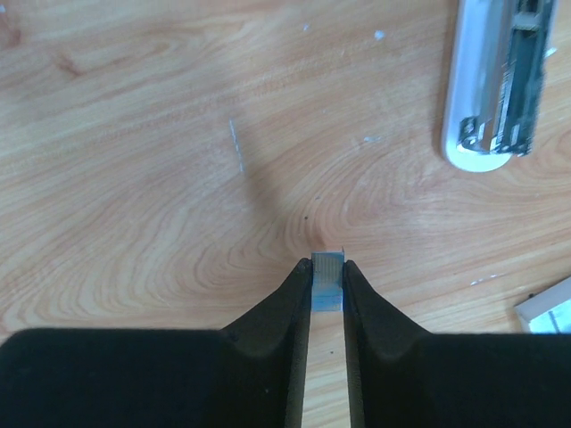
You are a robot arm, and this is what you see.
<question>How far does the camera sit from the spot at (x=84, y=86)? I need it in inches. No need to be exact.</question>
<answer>6 inches</answer>
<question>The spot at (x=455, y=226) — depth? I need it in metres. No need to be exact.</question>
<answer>0.17 metres</answer>
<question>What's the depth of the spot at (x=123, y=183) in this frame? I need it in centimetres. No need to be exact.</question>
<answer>16 centimetres</answer>
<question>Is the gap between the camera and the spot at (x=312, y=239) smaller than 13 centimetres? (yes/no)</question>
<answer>No</answer>
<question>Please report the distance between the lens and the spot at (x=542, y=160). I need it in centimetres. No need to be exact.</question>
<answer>16 centimetres</answer>
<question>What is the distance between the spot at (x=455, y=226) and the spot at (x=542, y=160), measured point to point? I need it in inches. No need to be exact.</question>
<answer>2 inches</answer>
